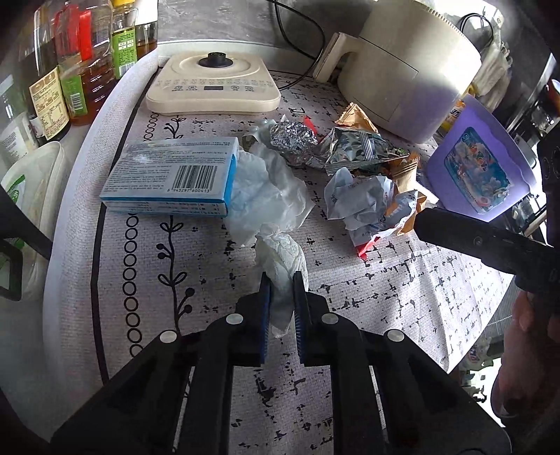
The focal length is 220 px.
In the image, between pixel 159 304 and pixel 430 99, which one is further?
pixel 430 99

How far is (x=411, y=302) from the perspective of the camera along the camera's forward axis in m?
0.166

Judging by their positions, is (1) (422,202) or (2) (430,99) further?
(2) (430,99)

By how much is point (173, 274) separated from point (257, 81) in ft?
0.853

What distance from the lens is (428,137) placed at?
0.327m

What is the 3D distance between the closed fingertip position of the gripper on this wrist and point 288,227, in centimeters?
3.7

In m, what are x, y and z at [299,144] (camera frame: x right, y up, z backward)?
(0.017, 0.070, -0.180)

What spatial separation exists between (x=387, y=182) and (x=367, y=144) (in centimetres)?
4.3

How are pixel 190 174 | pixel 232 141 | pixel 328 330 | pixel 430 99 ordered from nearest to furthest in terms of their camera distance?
pixel 328 330 < pixel 190 174 < pixel 232 141 < pixel 430 99

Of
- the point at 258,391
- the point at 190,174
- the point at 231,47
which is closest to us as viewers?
the point at 258,391

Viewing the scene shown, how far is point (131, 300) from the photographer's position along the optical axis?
112 mm

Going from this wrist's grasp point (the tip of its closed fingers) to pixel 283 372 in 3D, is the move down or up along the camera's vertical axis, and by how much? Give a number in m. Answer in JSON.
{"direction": "down", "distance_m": 0.061}

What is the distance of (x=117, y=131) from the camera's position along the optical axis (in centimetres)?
17.5

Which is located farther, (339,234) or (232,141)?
(339,234)

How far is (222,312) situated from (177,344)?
0.068 meters

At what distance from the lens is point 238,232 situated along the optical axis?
0.470ft

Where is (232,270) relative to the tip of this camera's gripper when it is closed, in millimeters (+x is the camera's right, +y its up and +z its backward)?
(-32, 3, -13)

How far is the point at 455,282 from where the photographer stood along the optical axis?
0.196m

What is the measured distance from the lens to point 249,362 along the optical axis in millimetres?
64

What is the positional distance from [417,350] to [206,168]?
152mm

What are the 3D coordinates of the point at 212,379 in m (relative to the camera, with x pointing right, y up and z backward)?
(-0.019, -0.044, -0.047)

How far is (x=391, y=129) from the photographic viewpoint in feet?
1.024

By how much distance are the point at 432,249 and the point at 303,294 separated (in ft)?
0.687

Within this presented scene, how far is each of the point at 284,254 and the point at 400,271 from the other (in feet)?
0.435

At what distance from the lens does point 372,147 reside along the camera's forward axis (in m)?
0.165

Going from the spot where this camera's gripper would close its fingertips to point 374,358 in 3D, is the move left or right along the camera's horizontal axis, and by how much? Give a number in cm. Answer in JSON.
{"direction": "right", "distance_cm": 3.5}

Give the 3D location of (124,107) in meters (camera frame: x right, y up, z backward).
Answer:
(-0.197, 0.148, -0.190)
